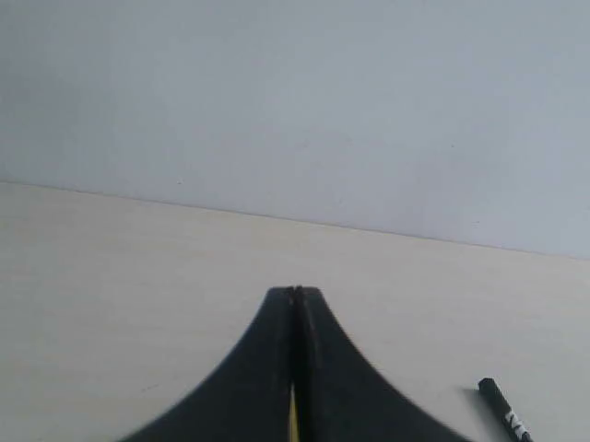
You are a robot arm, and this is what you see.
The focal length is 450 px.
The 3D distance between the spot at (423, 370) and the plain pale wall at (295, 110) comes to 36.7 centimetres.
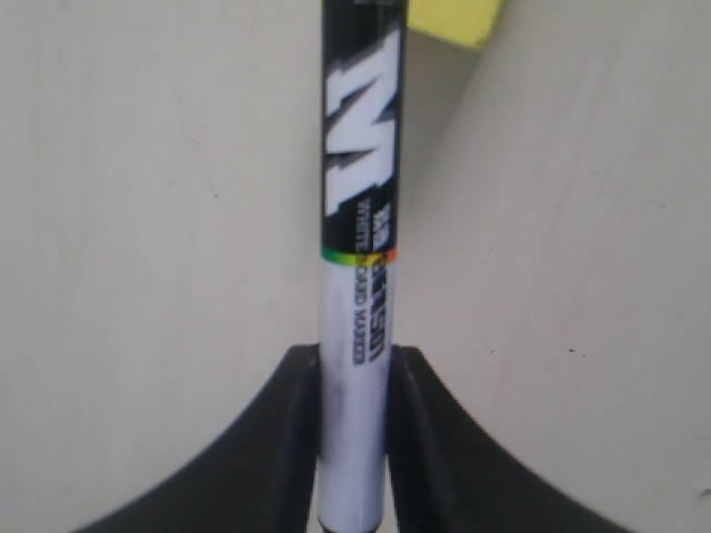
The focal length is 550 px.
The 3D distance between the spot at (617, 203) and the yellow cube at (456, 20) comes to 10.5 centimetres.
